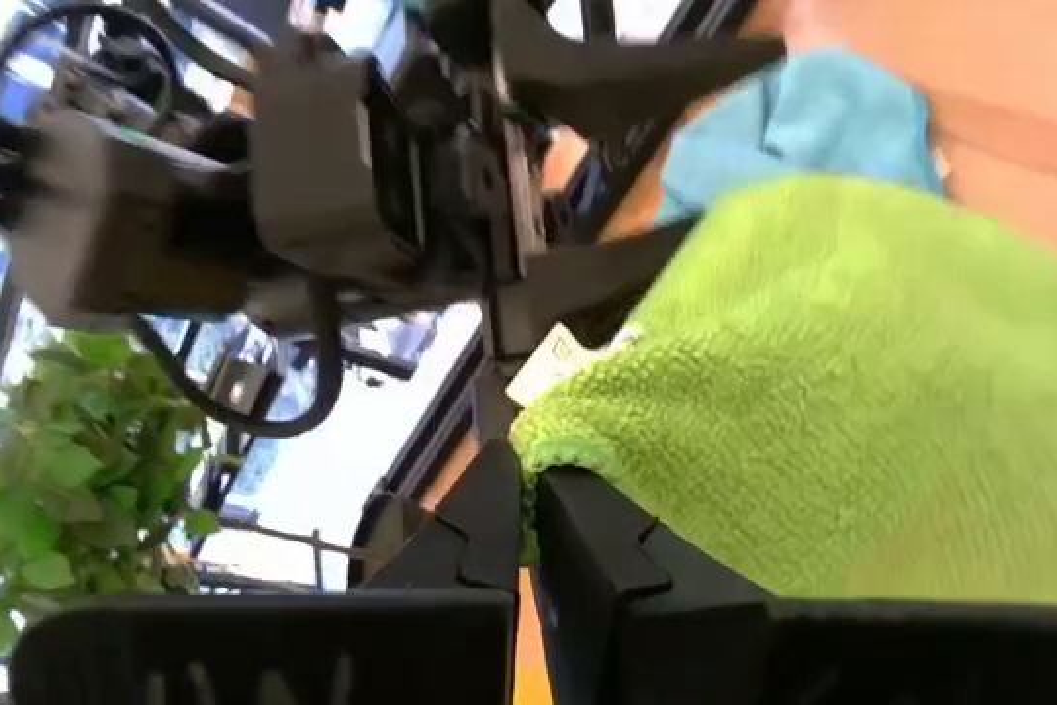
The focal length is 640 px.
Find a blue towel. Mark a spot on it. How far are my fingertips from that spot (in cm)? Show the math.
Where the fingertips would meet: pixel (530, 469), depth: about 11.0 cm
Blue towel: pixel (821, 116), depth: about 41.1 cm
Forward = object depth - fingertip depth = 41.1 - 11.0 = 30.1 cm
Right of the fingertips: about 21.9 cm
Down from the fingertips: about -17.7 cm
Straight-line distance = sqrt(forward^2 + right^2 + down^2) = sqrt(30.1^2 + 21.9^2 + (-17.7)^2) = 41.2 cm
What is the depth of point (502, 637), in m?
0.035
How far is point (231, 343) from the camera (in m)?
1.960
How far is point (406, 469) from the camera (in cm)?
75.5
